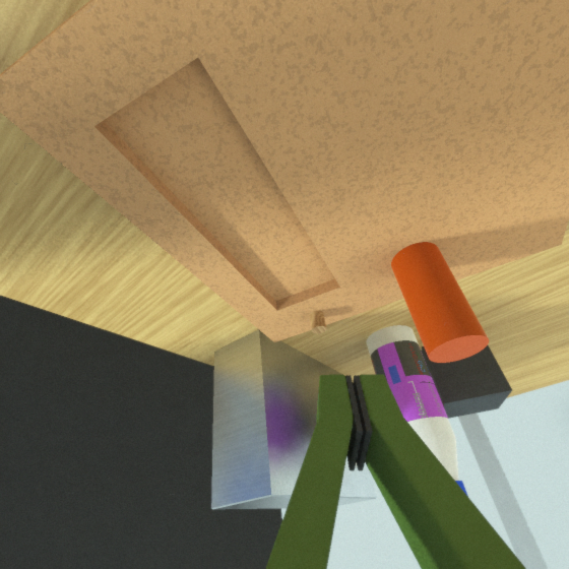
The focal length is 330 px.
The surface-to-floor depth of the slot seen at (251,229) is 0.8 cm.
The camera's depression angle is 38°.
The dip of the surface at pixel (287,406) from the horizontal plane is 90°.
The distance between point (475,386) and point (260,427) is 19.9 cm.
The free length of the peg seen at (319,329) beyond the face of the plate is 1.3 cm.
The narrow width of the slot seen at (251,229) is 4.6 cm.
